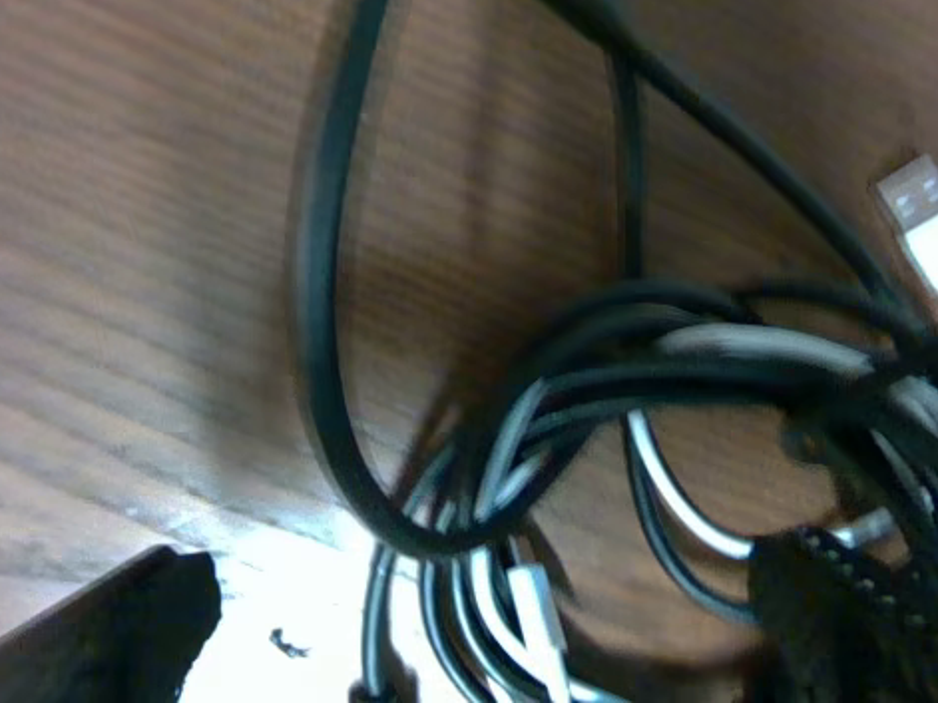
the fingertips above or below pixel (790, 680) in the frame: Above.
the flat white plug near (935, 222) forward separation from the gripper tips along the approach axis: 6.9 centimeters.
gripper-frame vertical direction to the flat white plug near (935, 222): Up.
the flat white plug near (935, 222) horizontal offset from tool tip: 10.1 centimeters right.
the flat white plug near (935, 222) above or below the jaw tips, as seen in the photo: Above.
